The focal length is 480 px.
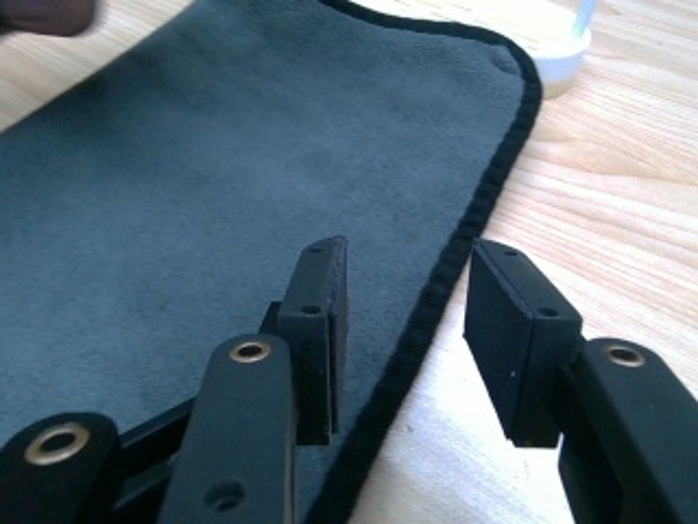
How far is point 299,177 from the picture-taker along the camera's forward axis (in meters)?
0.198

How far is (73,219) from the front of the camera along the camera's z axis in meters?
0.185

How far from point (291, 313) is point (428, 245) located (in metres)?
0.106

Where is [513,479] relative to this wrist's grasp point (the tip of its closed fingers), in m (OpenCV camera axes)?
(0.033, 0.055, 0.020)

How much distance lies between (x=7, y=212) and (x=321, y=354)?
172 mm

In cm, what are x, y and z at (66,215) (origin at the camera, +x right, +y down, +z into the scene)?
(-10.9, -1.8, 18.7)

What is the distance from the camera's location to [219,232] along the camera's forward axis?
0.182 m

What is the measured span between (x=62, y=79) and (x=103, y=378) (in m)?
0.181

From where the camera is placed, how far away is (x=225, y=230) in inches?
7.18

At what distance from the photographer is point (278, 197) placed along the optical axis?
0.630 ft

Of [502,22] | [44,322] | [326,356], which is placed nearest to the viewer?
[326,356]

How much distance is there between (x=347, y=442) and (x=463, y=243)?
0.266ft

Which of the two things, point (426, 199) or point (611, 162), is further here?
point (611, 162)

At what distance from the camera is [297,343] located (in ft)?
0.248

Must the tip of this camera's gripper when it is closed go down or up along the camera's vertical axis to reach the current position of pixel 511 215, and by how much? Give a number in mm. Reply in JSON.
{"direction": "up", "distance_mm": 26}

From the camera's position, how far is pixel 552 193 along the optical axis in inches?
8.06

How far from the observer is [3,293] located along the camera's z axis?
0.544ft

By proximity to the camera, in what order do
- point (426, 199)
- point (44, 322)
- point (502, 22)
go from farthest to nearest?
point (502, 22) > point (426, 199) > point (44, 322)

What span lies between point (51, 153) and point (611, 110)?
0.890 feet

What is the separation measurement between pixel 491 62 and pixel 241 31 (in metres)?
0.131

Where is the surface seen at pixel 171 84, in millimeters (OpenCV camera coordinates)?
(-86, -86, 233)

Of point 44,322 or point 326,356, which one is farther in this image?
point 44,322

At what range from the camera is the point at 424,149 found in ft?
0.666

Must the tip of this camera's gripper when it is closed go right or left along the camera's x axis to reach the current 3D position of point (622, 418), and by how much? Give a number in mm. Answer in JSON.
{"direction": "right", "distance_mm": 19}

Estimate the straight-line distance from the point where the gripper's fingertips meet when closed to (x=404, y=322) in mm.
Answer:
45

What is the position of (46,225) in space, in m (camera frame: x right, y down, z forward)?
(-0.114, -0.014, 0.183)

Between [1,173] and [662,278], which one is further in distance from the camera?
[1,173]
